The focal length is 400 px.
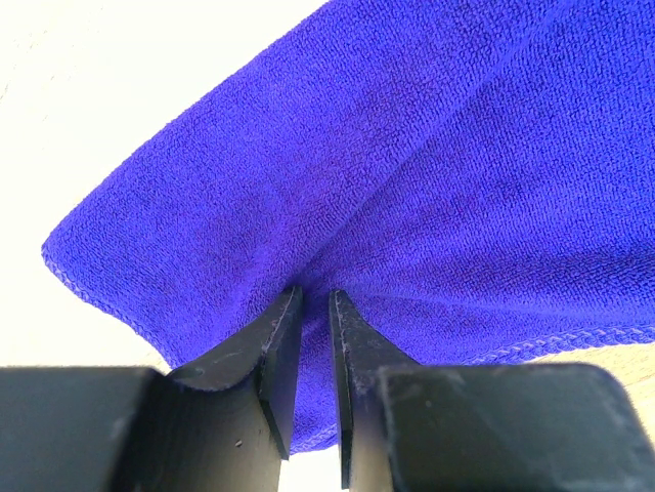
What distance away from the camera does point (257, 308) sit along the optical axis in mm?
153

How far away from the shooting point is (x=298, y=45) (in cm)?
11.6

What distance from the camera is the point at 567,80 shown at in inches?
4.37

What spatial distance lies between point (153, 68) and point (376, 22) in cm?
7.0

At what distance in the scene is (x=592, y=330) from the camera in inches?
5.49

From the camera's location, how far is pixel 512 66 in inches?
4.36

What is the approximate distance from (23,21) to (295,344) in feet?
0.437

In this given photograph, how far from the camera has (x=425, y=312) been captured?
0.144 m

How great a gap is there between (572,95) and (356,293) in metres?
0.090

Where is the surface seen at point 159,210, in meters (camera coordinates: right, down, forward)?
(-0.061, -0.015, 0.141)

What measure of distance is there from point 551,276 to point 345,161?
0.078m

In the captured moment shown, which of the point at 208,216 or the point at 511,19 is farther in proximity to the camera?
the point at 208,216

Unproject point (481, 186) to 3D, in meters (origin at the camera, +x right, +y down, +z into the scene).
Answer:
(0.047, -0.020, 0.124)

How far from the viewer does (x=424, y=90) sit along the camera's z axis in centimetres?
11.5

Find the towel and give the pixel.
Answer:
(410,155)

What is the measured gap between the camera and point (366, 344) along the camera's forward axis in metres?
0.091
